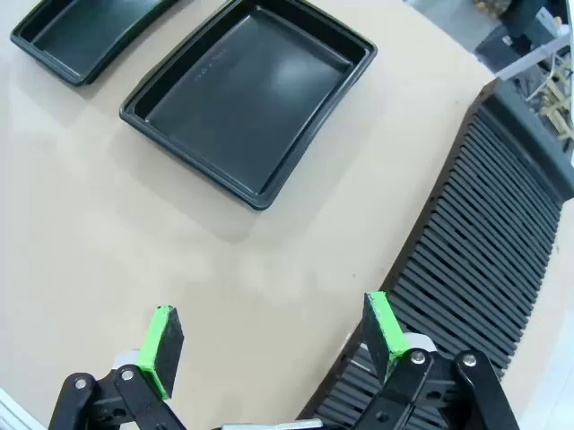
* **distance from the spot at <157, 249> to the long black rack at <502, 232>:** 13 inches.
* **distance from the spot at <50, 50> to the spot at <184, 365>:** 13 inches.
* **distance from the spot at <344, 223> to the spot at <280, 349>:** 5 inches.
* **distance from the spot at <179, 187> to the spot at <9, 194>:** 7 inches.
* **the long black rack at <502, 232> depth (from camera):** 11 inches.
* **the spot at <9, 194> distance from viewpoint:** 8 inches.
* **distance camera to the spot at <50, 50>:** 9 inches.
